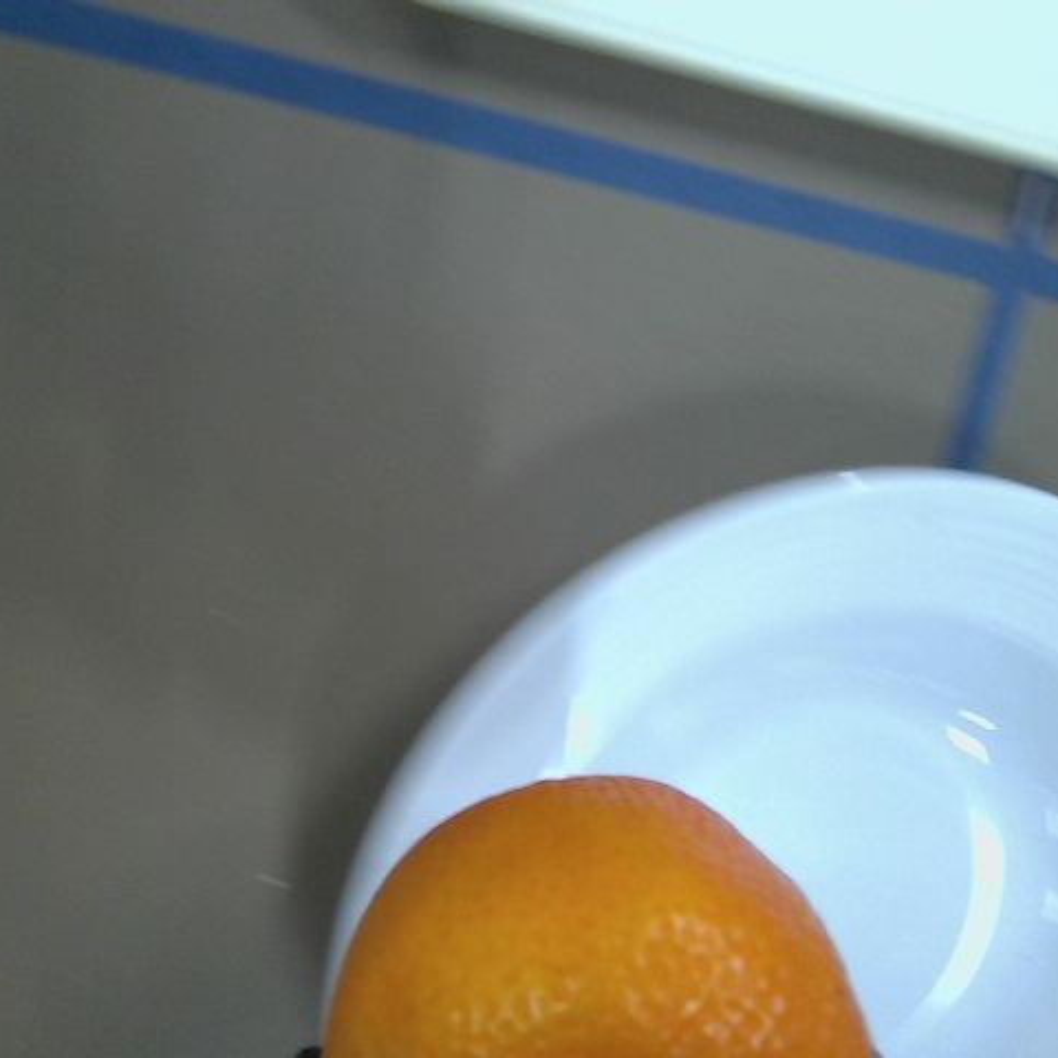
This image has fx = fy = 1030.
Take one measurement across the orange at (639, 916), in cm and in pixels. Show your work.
True size ≈ 6.2 cm
Edges: (364, 916), (816, 916)
Size in the image = 816 - 364 = 452 px
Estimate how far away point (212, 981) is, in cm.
22.9
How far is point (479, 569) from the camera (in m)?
0.230
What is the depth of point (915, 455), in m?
0.245
